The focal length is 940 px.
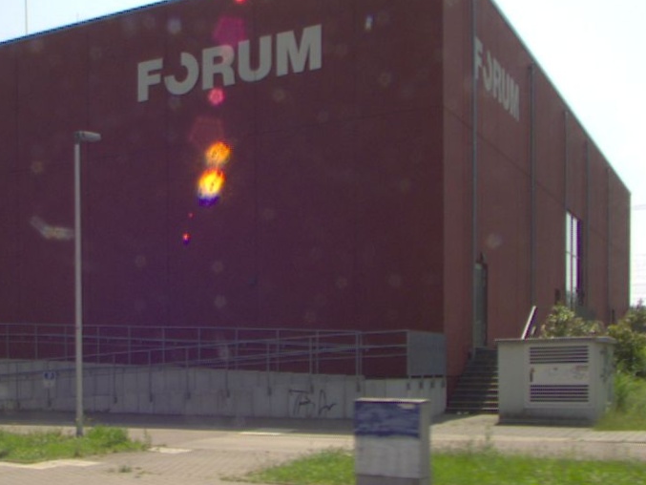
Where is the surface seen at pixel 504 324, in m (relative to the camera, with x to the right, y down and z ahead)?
(5.69, 2.61, 31.82)

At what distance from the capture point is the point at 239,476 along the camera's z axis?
1218cm

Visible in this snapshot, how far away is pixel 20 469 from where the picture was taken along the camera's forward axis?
42.7 feet

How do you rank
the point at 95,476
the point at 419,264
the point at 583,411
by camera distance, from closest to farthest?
the point at 95,476 → the point at 583,411 → the point at 419,264

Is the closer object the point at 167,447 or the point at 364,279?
the point at 167,447

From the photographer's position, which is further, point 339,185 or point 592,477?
point 339,185

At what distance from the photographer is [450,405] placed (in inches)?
1003

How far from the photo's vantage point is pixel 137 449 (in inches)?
621

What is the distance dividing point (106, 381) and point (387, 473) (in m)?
18.2

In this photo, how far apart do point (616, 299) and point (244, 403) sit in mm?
40794

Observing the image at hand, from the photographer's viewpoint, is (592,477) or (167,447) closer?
(592,477)

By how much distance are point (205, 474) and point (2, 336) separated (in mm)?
20748

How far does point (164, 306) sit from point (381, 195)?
289 inches

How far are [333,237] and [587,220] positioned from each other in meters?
25.4

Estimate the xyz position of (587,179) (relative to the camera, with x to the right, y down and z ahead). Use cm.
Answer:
(1239, -266, 4932)

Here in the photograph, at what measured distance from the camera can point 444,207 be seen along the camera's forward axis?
25799 mm

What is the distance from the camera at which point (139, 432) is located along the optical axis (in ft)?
64.9

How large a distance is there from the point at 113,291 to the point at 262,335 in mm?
5465

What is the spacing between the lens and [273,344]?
2548 centimetres

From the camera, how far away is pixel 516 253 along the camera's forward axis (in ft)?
111

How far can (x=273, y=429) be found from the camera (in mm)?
20197

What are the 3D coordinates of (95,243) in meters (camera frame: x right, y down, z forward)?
(-7.32, -0.03, 29.90)

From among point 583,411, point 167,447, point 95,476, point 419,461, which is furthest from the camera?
point 583,411
